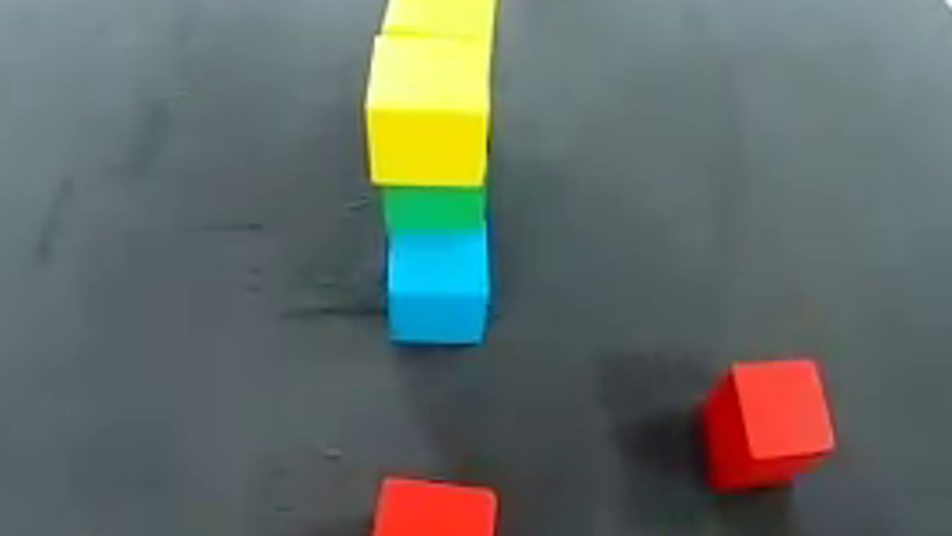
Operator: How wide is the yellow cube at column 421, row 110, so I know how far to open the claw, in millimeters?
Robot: 30 mm
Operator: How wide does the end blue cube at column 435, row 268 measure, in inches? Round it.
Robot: 1 in
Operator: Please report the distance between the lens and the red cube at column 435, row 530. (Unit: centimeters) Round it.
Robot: 18 cm
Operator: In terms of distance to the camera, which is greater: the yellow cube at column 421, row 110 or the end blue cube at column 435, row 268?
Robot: the end blue cube
